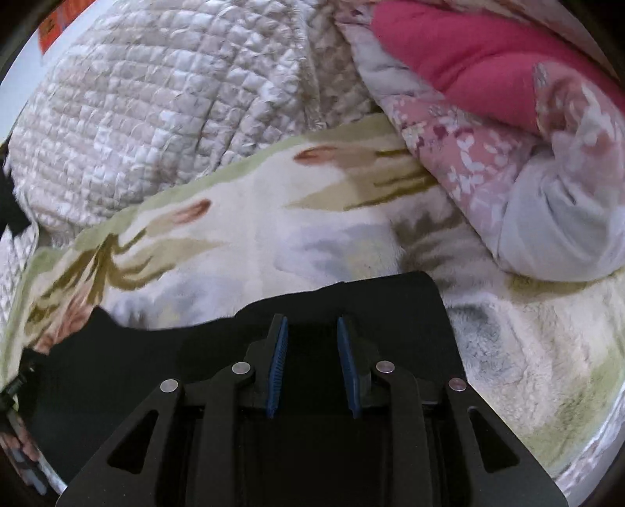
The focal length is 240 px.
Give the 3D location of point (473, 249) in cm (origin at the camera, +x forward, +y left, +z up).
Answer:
(15.5, -12.5, 1.0)

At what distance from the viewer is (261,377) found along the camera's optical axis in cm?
7.7

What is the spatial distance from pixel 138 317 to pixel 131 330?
2.7 cm

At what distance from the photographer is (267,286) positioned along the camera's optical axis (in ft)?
0.582

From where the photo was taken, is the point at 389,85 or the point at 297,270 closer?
the point at 297,270

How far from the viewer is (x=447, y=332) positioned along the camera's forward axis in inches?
4.38

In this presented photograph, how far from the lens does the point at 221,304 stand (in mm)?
183

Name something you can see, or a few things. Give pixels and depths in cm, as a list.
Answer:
- pink flowered duvet [488, 129]: 14.6 cm
- quilted beige bedspread [156, 109]: 27.7 cm

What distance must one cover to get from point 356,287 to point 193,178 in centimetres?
37.4

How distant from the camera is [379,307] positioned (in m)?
0.129

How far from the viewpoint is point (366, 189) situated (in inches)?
8.92

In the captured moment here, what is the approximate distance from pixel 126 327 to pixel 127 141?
34.9cm

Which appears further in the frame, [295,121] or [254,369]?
[295,121]

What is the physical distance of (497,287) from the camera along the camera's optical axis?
129 millimetres

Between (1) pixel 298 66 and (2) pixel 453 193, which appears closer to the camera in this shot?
(2) pixel 453 193

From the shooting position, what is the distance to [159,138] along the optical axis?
30.6 centimetres

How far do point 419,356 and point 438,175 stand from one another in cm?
17.6

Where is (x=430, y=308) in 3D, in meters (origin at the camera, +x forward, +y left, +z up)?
(0.123, -0.068, -0.027)
